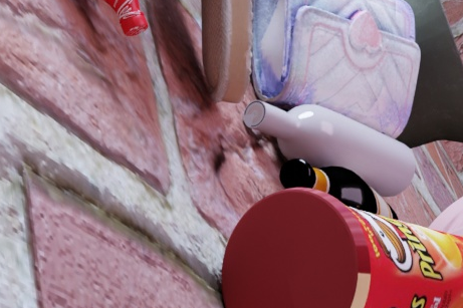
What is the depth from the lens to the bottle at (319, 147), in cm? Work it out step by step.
Opposite edges: (245, 110), (414, 175)
Physical size across the view ~ 14.8 cm
Size in the image = sqrt((414 - 245)**2 + (175 - 110)**2) = 181 px
Focal length ~ 920 px
Distance = focal length * physical size / size in the image = 920 * 14.8 / 181 = 75.2 cm
